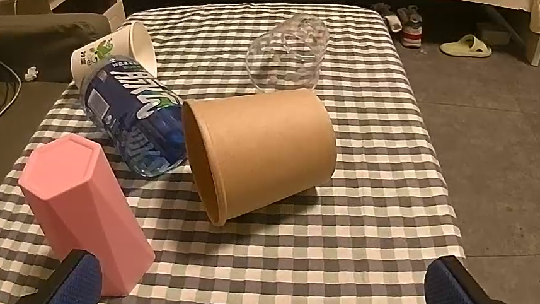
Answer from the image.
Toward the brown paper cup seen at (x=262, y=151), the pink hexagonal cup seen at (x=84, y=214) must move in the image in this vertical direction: up.
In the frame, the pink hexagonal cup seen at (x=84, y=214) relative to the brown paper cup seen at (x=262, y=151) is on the left.
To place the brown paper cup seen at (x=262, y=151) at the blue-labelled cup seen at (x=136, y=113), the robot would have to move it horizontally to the left in the image.
